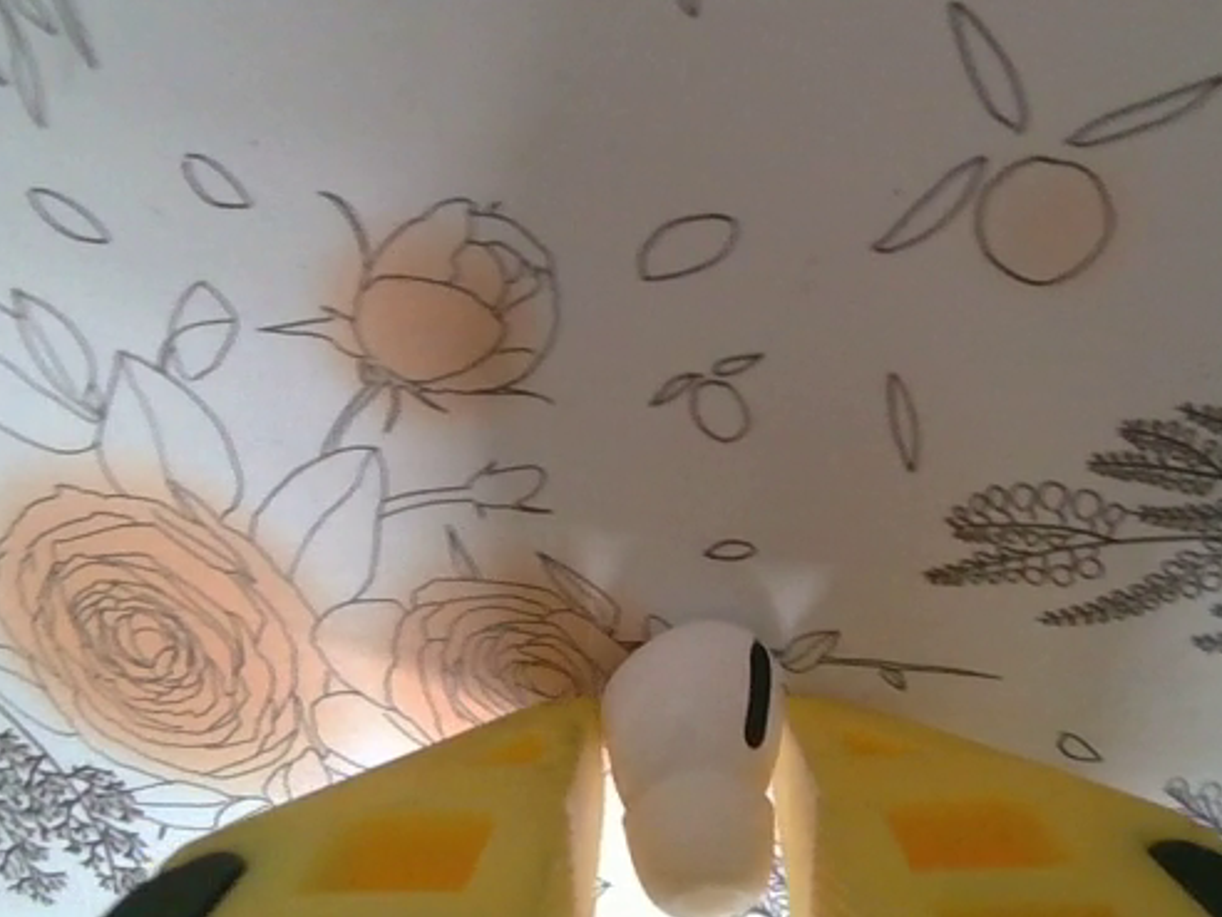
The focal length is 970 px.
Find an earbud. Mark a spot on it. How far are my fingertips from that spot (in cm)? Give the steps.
Where the fingertips would meet: pixel (690, 739), depth ≈ 9.3 cm
Earbud: pixel (696, 699), depth ≈ 8.6 cm
Ahead = object depth - fingertip depth = 8.6 - 9.3 = -0.7 cm
Right of the fingertips ≈ 0.0 cm
Down from the fingertips ≈ -0.6 cm
Total distance = √(ahead² + right² + down²) = √((-0.7)² + 0.0² + (-0.6)²) = 0.9 cm
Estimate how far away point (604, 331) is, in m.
0.078
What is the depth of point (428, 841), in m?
0.070
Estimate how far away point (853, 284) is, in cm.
7.3
